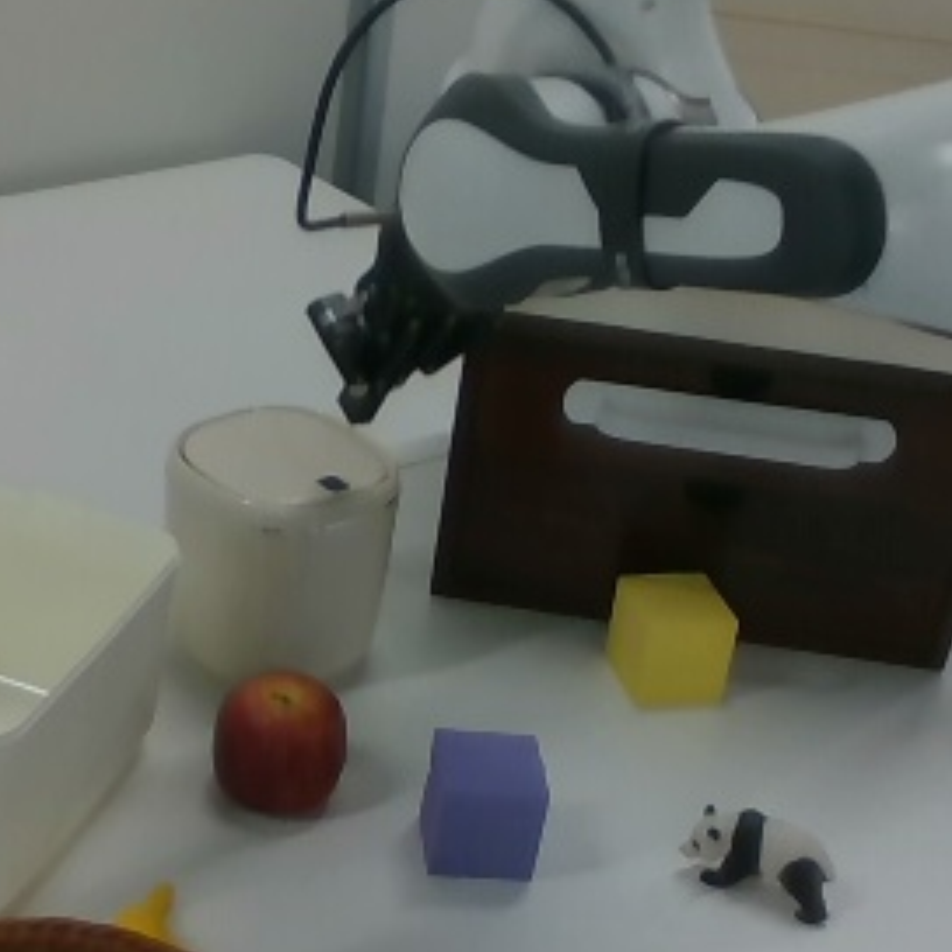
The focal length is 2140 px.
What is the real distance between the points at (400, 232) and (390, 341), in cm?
7.8
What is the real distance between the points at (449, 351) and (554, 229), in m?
0.324
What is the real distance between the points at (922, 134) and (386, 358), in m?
0.440
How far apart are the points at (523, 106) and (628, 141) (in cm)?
7.1
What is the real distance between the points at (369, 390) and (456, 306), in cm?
10.8
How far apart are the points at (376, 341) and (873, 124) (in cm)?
43.1
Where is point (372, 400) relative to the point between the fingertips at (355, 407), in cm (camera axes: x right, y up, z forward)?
1.0, 0.1, -2.2
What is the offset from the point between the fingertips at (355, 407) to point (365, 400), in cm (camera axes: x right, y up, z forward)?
0.6, 0.1, -2.4
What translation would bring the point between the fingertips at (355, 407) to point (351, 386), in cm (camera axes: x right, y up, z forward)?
-0.3, 0.9, -2.7
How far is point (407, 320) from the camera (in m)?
1.167
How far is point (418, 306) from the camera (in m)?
1.171
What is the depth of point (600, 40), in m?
0.988
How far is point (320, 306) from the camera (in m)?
1.165
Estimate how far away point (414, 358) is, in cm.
120.8
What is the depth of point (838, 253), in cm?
80.9
